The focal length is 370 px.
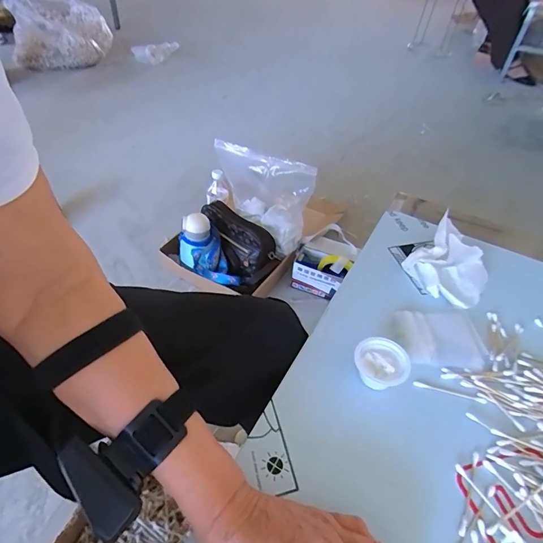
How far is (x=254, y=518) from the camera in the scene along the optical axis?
0.256 m

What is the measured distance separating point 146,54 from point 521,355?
242.8 centimetres

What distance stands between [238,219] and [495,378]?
0.772 metres

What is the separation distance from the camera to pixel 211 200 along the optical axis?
3.719 ft

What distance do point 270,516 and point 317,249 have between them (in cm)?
85.9

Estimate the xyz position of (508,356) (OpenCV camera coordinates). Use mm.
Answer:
(261, 94, 409)

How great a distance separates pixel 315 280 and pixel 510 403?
687mm

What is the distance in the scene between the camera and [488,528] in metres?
0.298

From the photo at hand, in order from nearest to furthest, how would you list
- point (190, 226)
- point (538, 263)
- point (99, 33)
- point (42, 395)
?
point (42, 395) → point (538, 263) → point (190, 226) → point (99, 33)

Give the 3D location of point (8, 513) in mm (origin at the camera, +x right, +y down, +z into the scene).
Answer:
(-484, 445, 683)

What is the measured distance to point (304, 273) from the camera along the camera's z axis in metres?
1.040

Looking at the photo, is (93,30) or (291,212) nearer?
(291,212)

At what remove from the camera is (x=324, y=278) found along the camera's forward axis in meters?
1.017

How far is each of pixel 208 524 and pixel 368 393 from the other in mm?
193

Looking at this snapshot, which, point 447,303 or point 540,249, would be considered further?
point 540,249

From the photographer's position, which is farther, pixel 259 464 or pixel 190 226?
pixel 190 226

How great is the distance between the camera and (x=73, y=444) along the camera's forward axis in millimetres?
264

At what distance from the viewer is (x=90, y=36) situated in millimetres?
2070

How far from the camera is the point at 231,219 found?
1043 millimetres

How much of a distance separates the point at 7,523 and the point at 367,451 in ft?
2.341

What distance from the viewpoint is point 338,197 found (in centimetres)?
155.4

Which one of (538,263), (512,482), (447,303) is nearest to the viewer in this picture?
(512,482)

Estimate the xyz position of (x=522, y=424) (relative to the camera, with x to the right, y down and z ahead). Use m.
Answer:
(0.243, 0.148, 0.359)
